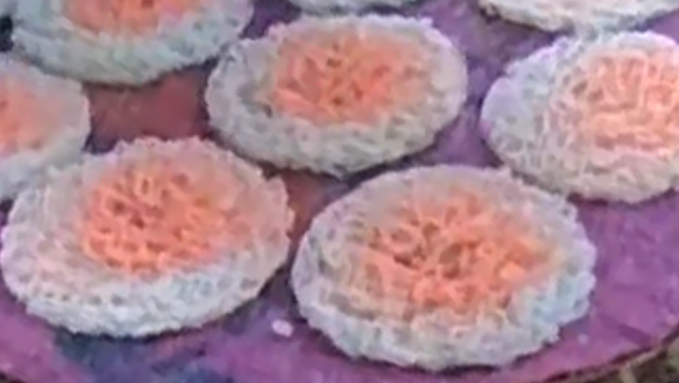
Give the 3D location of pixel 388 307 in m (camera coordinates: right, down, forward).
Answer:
(0.013, 0.030, 0.398)

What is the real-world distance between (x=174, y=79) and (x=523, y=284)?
16.1cm

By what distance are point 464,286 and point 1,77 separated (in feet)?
0.592

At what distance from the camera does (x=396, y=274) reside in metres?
0.408

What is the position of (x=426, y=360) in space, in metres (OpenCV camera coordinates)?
(0.022, 0.043, 0.386)

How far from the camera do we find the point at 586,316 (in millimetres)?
398

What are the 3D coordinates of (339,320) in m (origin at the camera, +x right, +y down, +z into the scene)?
(0.000, 0.033, 0.397)

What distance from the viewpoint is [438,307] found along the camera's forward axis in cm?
39.5

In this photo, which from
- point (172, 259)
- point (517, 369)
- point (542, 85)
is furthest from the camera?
point (542, 85)

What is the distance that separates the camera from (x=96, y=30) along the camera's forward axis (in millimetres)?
514

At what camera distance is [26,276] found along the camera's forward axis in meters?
0.421

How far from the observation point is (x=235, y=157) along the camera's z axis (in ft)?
1.502

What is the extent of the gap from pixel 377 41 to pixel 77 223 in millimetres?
118

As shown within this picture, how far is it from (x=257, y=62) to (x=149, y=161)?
0.063m

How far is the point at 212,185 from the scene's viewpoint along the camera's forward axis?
44.8cm

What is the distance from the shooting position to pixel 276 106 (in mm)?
478

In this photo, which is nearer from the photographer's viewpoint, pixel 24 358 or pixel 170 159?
pixel 24 358

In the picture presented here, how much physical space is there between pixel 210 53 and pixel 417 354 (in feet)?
0.553

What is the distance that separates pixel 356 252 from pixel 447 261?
26mm

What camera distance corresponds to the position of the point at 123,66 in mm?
506

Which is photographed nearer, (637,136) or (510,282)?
(510,282)

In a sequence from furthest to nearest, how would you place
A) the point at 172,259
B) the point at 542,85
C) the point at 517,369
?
1. the point at 542,85
2. the point at 172,259
3. the point at 517,369
